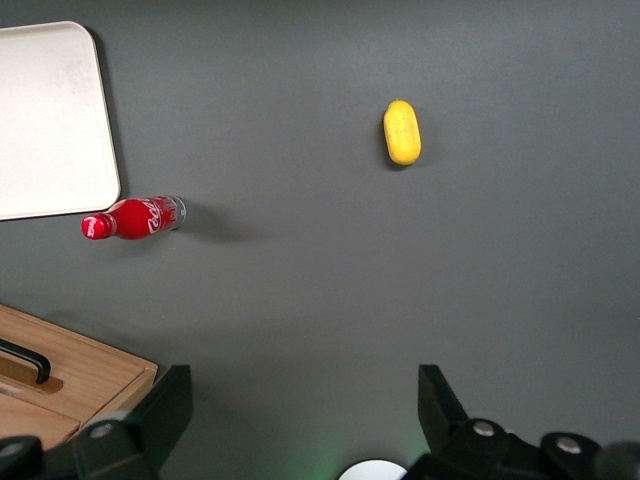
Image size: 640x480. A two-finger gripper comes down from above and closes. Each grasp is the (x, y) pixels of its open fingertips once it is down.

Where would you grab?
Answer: [[89, 247], [119, 195]]

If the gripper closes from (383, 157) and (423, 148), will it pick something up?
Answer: Yes

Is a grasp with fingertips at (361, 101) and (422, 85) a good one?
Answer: No

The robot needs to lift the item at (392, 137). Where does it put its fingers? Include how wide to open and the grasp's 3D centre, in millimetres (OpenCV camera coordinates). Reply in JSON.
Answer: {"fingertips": [[377, 137], [423, 130]], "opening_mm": 65, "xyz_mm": [107, -151, 544]}

